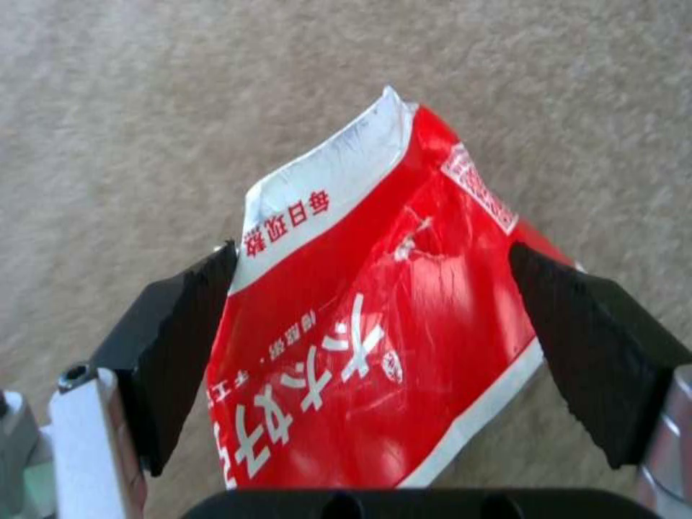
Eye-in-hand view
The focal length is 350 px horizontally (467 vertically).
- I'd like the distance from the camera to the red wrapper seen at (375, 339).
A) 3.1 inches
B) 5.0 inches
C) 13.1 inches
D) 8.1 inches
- B
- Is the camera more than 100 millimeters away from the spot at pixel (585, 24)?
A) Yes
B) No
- A
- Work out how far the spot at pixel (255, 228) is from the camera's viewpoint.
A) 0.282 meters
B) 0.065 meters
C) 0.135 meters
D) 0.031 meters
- C
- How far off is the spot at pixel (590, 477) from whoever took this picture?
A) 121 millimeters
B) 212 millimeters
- A
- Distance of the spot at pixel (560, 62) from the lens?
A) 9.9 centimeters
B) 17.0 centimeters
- B
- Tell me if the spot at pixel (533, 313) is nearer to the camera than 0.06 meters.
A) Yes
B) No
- B
